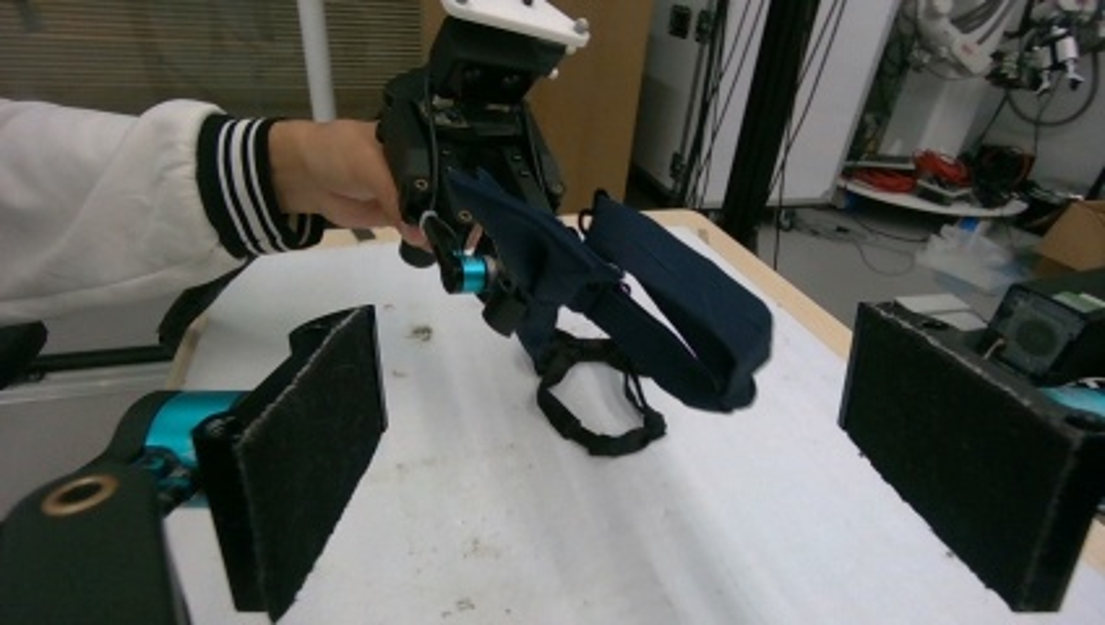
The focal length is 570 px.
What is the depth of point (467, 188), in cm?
16.3
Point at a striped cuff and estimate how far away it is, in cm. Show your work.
Pixel: (259, 230)
Edge pixels: (212, 116), (283, 252)
Span in pixels = √((283 - 212)² + (252 - 116)²) = 153 px
True span ≈ 8.6 cm
Depth = focal length · true span / span in pixels = 570 · 8.6 / 153 = 32.0 cm
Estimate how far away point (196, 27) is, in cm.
238.0
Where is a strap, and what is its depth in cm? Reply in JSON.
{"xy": [574, 350], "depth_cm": 43.9}
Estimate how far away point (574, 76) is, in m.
1.899
